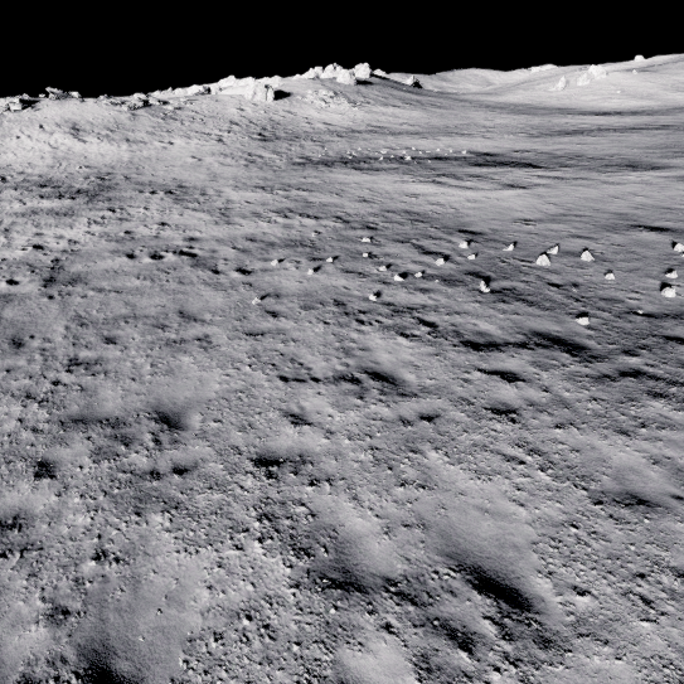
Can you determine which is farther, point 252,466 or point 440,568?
point 252,466

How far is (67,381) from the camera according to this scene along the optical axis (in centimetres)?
861

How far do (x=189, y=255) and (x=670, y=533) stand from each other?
14.9m

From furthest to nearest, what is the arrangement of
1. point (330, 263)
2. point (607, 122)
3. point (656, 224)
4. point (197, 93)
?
point (197, 93) → point (607, 122) → point (656, 224) → point (330, 263)

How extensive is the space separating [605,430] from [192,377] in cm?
769

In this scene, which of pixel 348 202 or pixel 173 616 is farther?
pixel 348 202

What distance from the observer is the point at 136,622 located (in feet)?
14.8

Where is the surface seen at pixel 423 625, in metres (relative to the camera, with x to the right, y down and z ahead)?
(0.88, 3.03, 4.32)

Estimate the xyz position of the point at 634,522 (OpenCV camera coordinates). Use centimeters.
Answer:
(375, 231, 515)

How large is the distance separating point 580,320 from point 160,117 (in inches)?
2032

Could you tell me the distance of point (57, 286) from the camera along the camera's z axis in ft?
42.9

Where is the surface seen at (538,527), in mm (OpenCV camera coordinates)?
(2528, 2378, 5177)

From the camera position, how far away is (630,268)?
38.8 feet

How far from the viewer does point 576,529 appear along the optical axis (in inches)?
201

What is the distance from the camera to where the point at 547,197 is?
1937 cm

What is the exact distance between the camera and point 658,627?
4.16 m

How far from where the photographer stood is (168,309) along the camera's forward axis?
11241 millimetres

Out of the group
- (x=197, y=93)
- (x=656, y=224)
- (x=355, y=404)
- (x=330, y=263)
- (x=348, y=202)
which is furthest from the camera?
(x=197, y=93)

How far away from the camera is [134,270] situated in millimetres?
13905

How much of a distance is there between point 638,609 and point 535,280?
8880mm

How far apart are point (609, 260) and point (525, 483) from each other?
9.90 meters

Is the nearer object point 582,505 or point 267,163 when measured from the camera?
point 582,505

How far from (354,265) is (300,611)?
10354 mm
